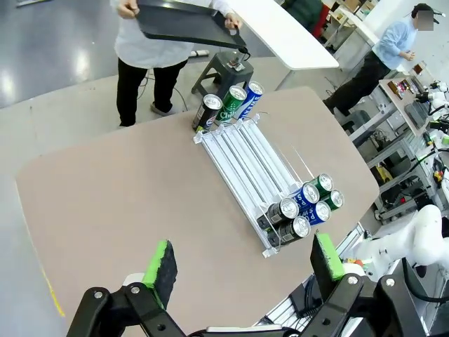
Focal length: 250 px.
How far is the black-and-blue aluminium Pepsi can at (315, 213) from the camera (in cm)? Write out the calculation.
Real size ≈ 4.6 cm
Opposite edges: (312, 206), (320, 223)
Size in the image = √((320 − 312)² + (223 − 206)²) = 19 px
Depth = focal length × real size / size in the image = 250 × 4.6 / 19 = 60.5 cm
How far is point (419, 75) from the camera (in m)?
3.04
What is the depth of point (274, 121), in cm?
87.8
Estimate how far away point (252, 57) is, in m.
2.64
